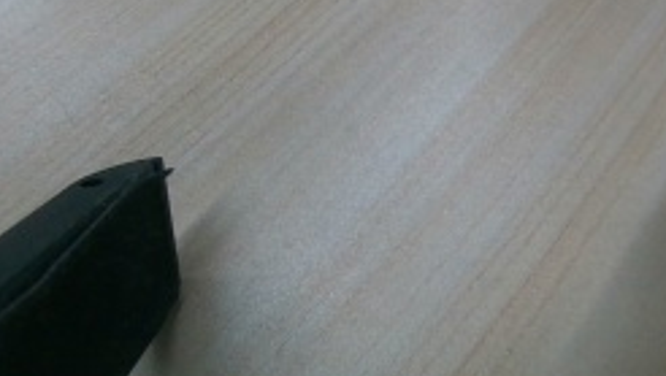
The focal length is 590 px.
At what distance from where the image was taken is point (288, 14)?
14.8 centimetres

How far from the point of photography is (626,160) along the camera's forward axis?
123 mm

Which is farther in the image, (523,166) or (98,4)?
(98,4)

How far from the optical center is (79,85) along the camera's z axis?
0.145 metres

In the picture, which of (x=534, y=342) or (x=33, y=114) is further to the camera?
(x=33, y=114)

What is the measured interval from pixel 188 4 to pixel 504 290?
4.11 inches

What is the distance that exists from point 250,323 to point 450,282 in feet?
0.131

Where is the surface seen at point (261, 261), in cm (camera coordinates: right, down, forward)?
(-1.4, 1.5, 12.4)

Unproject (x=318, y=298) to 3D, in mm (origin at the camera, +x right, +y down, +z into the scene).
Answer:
(-2, 22, 119)

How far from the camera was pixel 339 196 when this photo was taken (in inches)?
5.00

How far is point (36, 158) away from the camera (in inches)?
5.50

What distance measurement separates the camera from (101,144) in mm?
139

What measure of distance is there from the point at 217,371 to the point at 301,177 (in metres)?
0.041

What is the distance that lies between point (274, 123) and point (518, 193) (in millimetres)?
57

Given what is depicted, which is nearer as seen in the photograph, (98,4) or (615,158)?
(615,158)

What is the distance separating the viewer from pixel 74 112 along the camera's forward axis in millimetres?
143

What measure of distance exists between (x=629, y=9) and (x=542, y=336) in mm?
86

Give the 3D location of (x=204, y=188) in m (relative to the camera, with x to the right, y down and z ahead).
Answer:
(-0.027, 0.000, 0.131)

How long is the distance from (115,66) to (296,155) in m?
0.051

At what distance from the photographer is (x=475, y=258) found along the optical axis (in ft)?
0.395

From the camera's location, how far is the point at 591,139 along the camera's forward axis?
0.126 m
